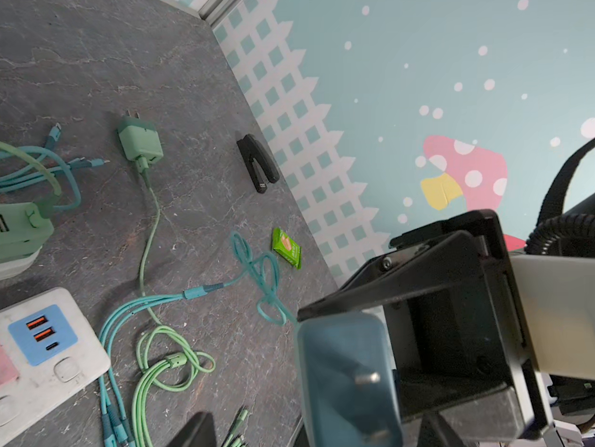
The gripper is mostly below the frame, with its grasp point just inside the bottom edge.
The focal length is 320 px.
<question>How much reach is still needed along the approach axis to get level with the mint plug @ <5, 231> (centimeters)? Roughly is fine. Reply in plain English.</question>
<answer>Along the gripper's pointing direction, the mint plug @ <5, 231> lies ahead of the fingertips by 13cm.</answer>
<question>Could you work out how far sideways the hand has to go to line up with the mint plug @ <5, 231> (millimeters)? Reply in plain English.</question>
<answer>Relative to the jaws, the side-to-side position of the mint plug @ <5, 231> is 204mm to the left.</answer>
